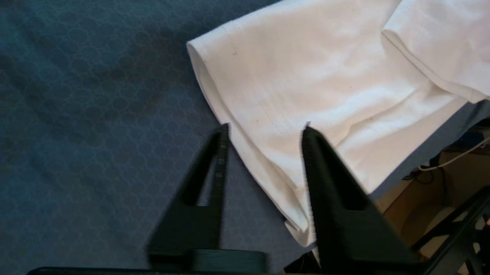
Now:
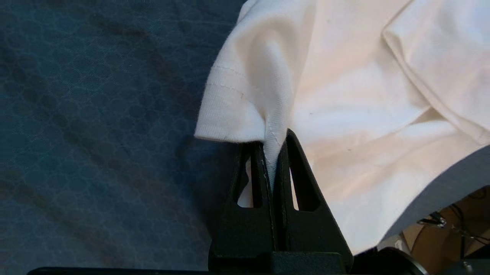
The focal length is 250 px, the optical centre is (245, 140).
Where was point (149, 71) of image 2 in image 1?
out of view
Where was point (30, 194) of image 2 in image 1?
out of view
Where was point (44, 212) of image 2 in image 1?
out of view
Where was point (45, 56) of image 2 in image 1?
out of view
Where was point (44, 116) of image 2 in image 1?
out of view
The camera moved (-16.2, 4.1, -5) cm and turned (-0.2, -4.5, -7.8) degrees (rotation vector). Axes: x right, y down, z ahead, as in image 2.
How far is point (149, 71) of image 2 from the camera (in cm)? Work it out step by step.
In image 1: out of view, so can't triangulate
Estimated depth ≈ 12.3 cm
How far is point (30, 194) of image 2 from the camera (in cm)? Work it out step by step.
In image 1: out of view, so can't triangulate
Estimated depth ≈ 11.1 cm
